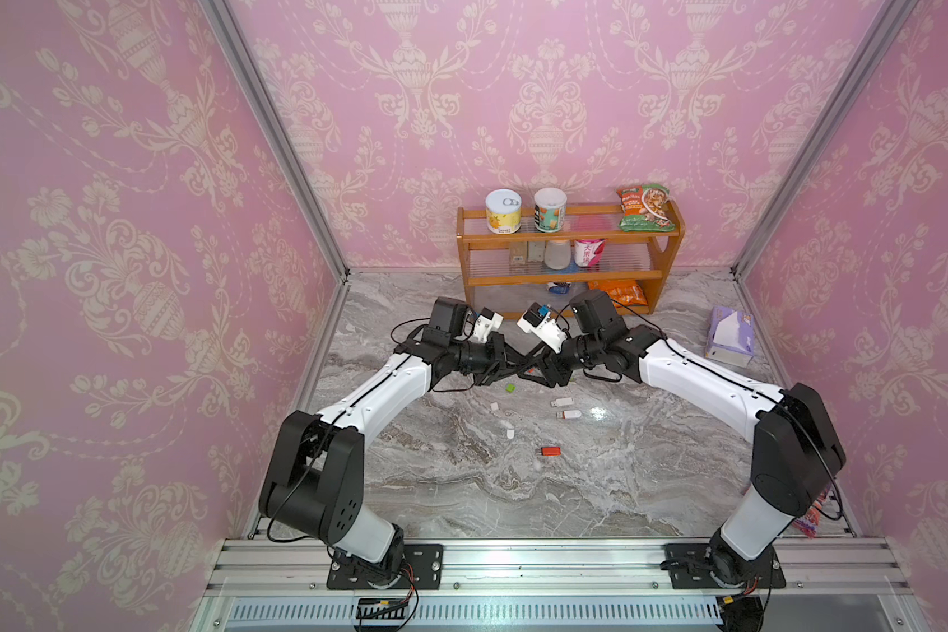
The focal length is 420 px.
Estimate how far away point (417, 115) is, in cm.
90.9
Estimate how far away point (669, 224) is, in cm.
88.6
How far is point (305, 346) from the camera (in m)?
1.08
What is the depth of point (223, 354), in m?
0.78
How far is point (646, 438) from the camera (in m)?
0.91
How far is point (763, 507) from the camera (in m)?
0.54
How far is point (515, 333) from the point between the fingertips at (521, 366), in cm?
9.5
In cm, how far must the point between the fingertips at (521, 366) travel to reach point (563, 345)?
11.3
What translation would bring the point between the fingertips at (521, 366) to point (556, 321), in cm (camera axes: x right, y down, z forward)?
6.1, -8.9, -7.8
